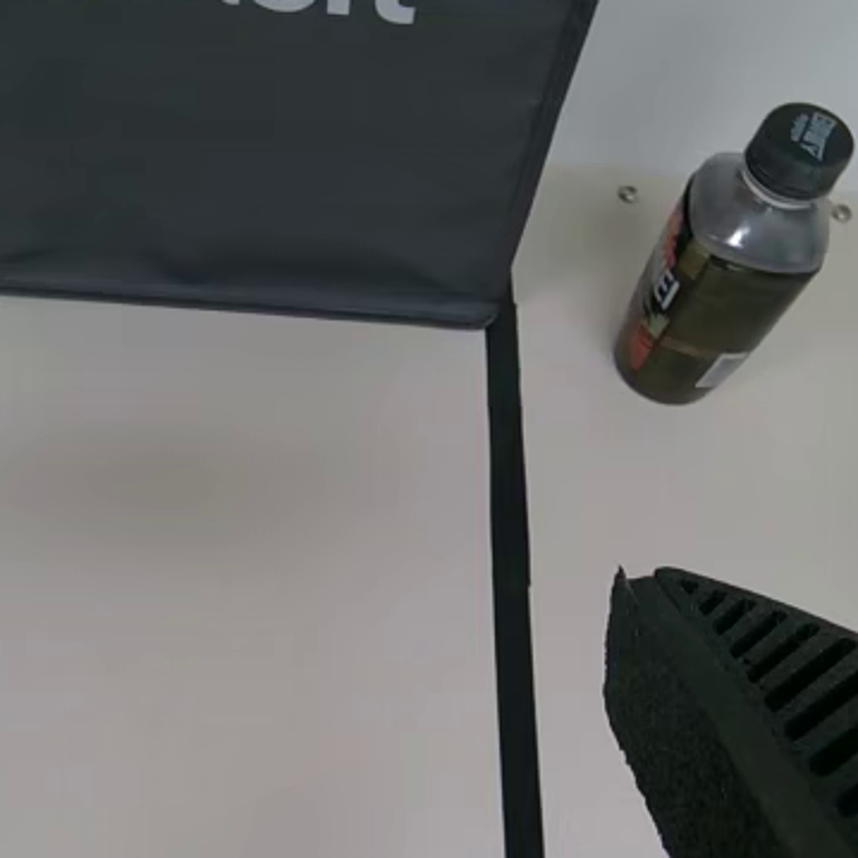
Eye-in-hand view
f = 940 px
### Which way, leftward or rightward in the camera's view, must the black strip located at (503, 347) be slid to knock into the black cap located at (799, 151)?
Rightward

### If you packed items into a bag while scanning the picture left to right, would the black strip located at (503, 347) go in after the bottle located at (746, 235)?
No

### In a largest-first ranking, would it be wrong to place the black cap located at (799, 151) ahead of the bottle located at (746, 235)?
Yes

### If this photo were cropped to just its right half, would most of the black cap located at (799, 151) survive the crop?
Yes

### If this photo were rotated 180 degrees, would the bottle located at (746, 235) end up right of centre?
No

